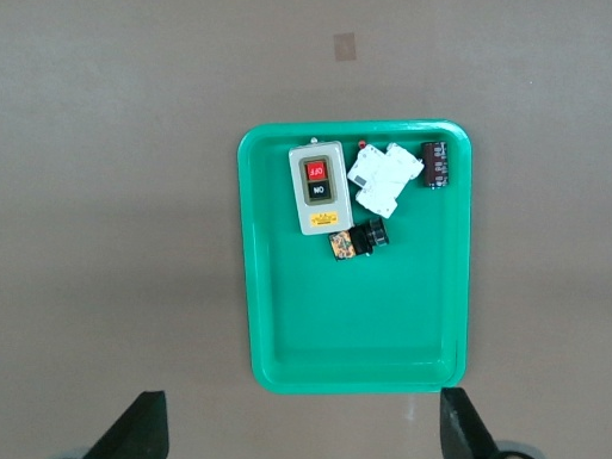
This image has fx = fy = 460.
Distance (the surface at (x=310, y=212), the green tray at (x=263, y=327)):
6.4 in
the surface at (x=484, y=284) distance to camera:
22.0 in
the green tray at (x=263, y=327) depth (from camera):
22.6 in
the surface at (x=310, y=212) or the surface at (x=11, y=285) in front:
the surface at (x=310, y=212)
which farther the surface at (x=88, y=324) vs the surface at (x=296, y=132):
the surface at (x=88, y=324)
